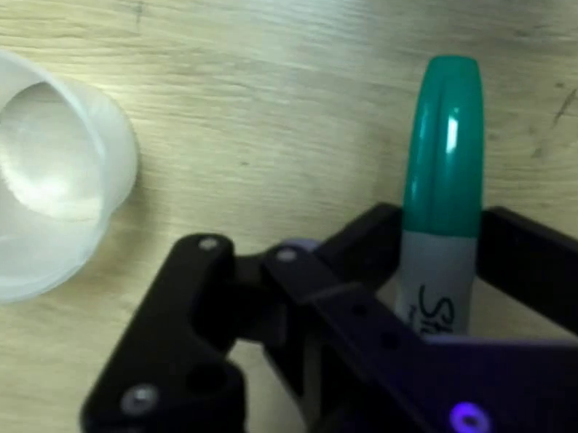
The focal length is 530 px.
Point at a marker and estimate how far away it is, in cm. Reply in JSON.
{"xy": [448, 137], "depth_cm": 14.4}
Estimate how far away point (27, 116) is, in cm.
30.1
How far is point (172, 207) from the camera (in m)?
0.309
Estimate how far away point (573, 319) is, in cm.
14.0
